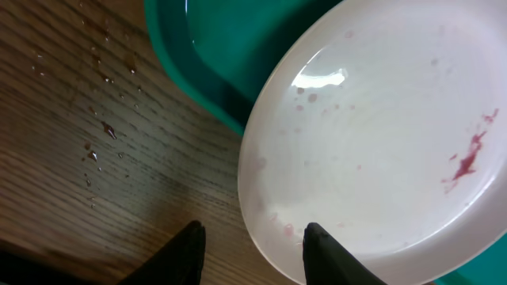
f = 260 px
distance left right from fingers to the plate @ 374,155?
0.071 meters to the right.
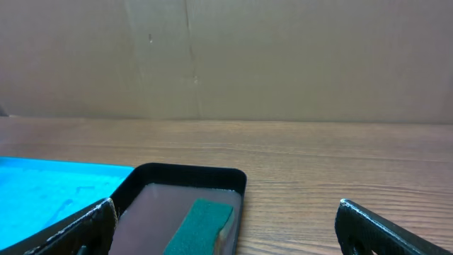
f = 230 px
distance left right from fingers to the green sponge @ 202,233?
0.027 meters to the left.
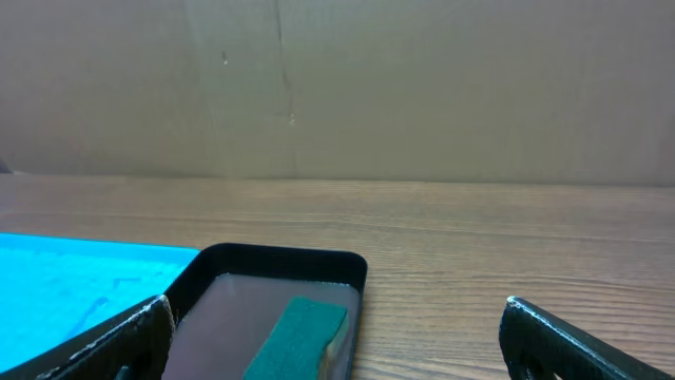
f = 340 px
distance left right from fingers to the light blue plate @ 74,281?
0.312 meters to the left.
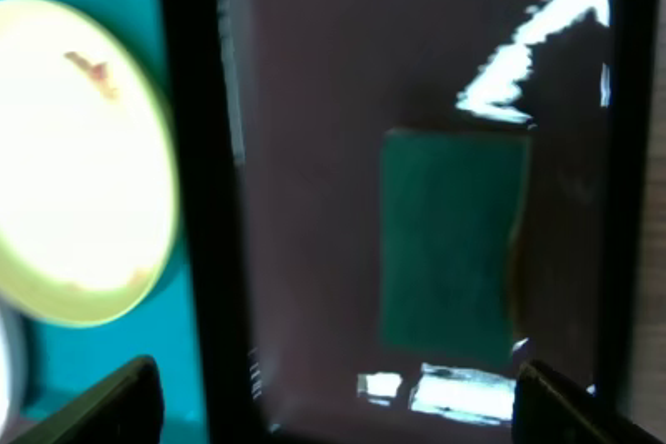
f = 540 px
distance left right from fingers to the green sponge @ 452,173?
0.044 meters to the right.
